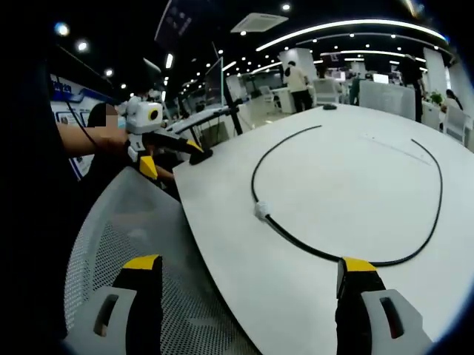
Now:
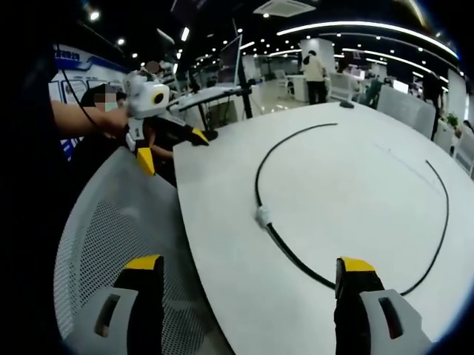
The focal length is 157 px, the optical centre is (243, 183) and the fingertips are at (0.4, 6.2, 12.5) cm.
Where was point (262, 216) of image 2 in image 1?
[260, 209]
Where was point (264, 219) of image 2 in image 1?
[261, 212]
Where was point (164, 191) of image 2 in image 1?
[169, 206]
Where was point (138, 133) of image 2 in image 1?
[139, 145]
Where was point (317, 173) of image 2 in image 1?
[309, 169]
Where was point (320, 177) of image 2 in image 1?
[312, 172]
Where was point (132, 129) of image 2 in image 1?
[133, 142]
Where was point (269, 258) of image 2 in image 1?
[271, 247]
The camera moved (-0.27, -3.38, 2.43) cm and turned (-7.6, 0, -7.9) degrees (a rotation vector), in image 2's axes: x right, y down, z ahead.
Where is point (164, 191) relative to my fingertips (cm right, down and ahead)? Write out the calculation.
Match in image 1: (169, 206)
Lens distortion: small
With the camera's turn undone = (169, 206) rotated by (7.6, 0, 7.9) degrees = (168, 175)
Disparity in y = 175 - 191 = -16 px
Pixels from centre = 175 - 183 = -8 px
Depth = (focal length × move down - pixels from centre × move ahead) / disparity = (157 × (-3.38) - (-8) × 2.43) / (-16) = (-530.66 - (-19.44)) / (-16) = -511.22 / (-16) = 32.0 cm
Right of the camera ≈ -17.7 cm
Down from the camera ≈ 1.7 cm
From the fingertips = (right, down, depth) - fingertips = (-17.7, 1.7, 32.0) - (0.4, 6.2, 12.5) = (-18.1, -4.5, 19.5) cm
Between the fingers? no
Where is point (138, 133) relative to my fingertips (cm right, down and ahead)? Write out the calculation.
Match in image 1: (139, 145)
Lens distortion: too large to triangulate
Estimated depth ≈ 21.7 cm
Right of the camera ≈ -18.0 cm
Down from the camera ≈ -8.7 cm
From the fingertips = (right, down, depth) - fingertips = (-18.0, -8.7, 21.7) - (0.4, 6.2, 12.5) = (-18.4, -14.9, 9.2) cm
Between the fingers? no
